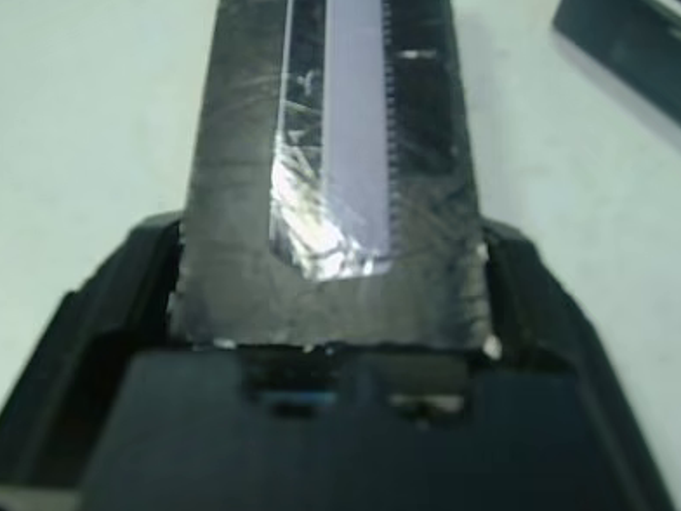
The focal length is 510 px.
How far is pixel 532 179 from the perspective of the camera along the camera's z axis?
0.12m

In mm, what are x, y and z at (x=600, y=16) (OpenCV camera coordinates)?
(66, -61, 135)

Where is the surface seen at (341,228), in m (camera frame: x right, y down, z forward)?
(0.000, -0.005, 0.090)

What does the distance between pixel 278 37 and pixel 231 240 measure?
0.161 feet

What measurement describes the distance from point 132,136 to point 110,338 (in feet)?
0.26

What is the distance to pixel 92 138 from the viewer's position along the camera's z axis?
0.13 metres

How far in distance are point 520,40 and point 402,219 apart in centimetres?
8.7

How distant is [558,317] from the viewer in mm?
81

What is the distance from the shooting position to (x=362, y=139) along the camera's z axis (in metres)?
0.10

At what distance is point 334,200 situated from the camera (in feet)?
0.30

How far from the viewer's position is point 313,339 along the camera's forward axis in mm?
80

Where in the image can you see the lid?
(327, 112)

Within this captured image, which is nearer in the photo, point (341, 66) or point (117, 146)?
point (341, 66)

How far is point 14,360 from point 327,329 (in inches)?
2.85

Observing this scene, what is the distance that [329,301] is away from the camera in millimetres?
83

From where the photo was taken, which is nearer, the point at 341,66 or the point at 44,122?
the point at 341,66

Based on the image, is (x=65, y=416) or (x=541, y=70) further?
(x=541, y=70)

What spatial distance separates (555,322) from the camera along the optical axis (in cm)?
8.0
